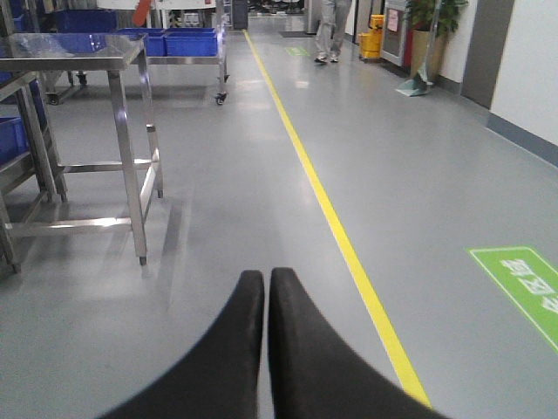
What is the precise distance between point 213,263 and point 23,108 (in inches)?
41.04

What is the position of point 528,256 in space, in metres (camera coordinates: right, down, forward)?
(1.046, 0.264, 1.758)

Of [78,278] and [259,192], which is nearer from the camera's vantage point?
[78,278]

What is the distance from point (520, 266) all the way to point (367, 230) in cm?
59.5

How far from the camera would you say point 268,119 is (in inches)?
132.12

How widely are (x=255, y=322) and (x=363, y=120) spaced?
3395 mm

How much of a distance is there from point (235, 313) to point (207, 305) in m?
1.447

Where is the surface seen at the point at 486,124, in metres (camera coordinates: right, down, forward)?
(1.632, -0.500, 3.280)

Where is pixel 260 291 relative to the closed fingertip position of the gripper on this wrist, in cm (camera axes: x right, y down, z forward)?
(-0.2, -0.6, -1.7)

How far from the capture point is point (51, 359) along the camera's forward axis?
1278 mm

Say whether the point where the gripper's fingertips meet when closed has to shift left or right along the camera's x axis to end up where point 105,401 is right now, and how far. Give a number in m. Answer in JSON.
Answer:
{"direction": "left", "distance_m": 0.435}

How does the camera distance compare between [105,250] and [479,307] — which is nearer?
[479,307]

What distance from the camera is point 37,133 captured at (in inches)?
75.64

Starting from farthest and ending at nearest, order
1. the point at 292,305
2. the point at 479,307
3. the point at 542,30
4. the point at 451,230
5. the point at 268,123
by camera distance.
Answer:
the point at 268,123, the point at 542,30, the point at 451,230, the point at 479,307, the point at 292,305

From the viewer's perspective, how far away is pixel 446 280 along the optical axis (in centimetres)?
160.9

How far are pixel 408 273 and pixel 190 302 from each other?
817 mm

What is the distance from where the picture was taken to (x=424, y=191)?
227.1 cm

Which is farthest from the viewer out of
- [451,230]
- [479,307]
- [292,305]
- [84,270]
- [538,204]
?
[538,204]

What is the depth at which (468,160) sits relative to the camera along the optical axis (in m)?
2.656

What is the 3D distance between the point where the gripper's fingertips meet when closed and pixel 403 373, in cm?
127.6

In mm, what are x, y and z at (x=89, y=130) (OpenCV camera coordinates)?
(-1287, -431, 3105)

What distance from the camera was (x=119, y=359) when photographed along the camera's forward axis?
1.279m

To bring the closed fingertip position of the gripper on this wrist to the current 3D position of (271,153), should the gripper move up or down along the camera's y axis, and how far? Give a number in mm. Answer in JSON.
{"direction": "up", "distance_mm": 268}

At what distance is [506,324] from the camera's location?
1.417 m

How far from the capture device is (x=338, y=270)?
165.9 centimetres

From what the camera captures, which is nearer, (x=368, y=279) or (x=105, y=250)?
(x=368, y=279)

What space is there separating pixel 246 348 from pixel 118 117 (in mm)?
1442
